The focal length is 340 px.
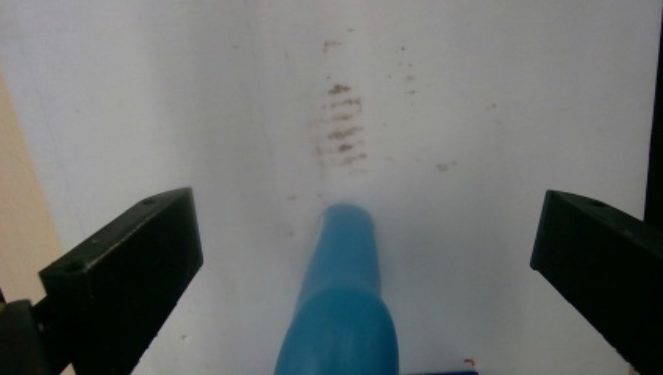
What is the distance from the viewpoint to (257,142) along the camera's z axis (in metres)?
0.27

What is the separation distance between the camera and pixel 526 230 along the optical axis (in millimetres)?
282

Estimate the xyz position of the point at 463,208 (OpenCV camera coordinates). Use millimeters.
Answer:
(109, 17, 279)

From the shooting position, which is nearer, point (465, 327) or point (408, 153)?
point (408, 153)

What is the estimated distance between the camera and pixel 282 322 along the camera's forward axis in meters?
0.31

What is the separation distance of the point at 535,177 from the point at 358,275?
0.19 m

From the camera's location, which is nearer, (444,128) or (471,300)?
(444,128)

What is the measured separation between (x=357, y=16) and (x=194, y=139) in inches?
6.24

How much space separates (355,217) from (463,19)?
0.17m

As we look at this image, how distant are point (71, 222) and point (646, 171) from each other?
0.48 m

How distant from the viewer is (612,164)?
0.27 meters

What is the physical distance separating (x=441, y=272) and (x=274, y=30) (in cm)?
23.9

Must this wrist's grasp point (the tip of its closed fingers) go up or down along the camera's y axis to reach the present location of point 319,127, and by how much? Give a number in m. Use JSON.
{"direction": "up", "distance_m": 0.055}

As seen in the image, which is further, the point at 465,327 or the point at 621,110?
the point at 465,327

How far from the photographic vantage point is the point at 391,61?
25.5 cm

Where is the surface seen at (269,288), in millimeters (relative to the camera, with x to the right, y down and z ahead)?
(-55, 90, 303)

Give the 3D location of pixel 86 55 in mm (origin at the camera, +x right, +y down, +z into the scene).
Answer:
(-191, -104, 263)

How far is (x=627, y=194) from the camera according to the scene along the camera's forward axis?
272 mm

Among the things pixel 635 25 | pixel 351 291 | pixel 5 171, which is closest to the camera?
pixel 351 291

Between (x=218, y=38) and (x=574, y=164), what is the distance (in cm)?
29.5

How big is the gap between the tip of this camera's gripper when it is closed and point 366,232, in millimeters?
134

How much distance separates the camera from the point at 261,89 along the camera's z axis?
0.26 m

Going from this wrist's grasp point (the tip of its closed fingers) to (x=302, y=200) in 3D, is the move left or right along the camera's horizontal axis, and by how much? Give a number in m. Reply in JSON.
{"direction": "left", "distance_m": 0.034}

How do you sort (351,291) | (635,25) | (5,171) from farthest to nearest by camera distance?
(5,171) → (635,25) → (351,291)

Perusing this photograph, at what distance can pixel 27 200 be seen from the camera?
0.967 feet

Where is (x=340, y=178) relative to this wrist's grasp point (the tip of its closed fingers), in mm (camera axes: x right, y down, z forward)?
(-3, -15, 164)

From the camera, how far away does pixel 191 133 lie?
10.76 inches
